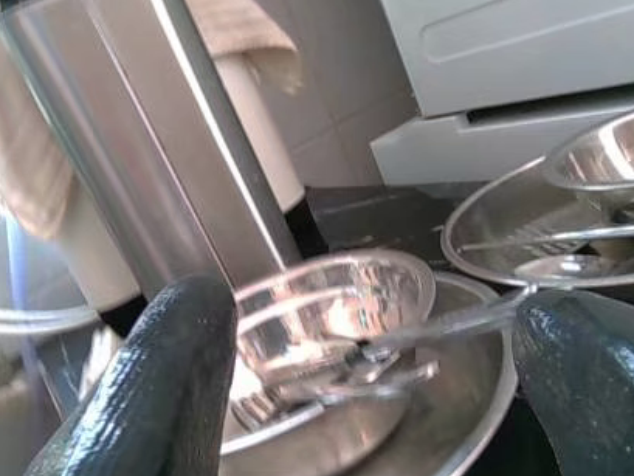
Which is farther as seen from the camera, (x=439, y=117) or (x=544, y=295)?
(x=439, y=117)

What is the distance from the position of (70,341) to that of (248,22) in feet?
0.99

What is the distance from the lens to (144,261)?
39.3cm

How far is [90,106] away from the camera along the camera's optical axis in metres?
0.37

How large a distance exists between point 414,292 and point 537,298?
14.2 centimetres

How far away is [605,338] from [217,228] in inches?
12.94

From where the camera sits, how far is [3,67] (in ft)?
1.38

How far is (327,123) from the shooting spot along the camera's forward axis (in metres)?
0.74

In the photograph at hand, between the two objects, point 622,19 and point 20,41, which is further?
point 622,19

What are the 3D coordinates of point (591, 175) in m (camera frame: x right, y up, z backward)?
(0.139, 0.031, -0.324)

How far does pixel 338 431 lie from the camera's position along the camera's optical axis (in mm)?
194

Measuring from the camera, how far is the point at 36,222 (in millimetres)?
445

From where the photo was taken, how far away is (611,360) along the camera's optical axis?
0.07 m

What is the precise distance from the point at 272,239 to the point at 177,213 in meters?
0.06

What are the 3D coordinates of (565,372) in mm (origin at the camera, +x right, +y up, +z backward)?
(32, -18, -82)

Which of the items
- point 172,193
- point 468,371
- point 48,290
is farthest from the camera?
point 48,290

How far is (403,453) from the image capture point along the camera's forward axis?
0.660 ft

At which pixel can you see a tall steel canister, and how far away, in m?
(144, 117), 0.371 m
